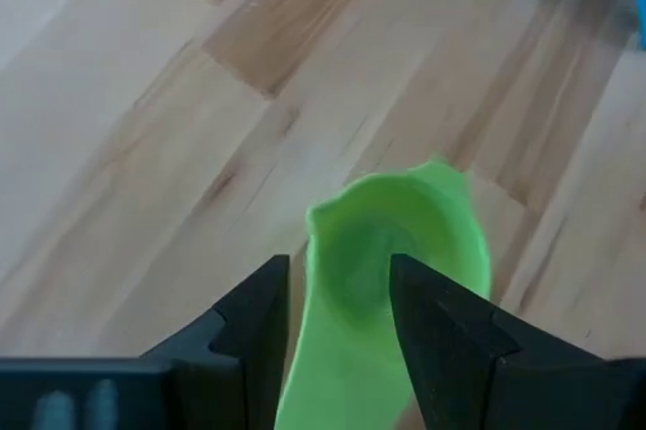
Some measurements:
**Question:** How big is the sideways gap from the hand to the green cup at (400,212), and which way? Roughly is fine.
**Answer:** 3 cm to the right.

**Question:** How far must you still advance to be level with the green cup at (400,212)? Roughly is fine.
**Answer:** 6 cm.

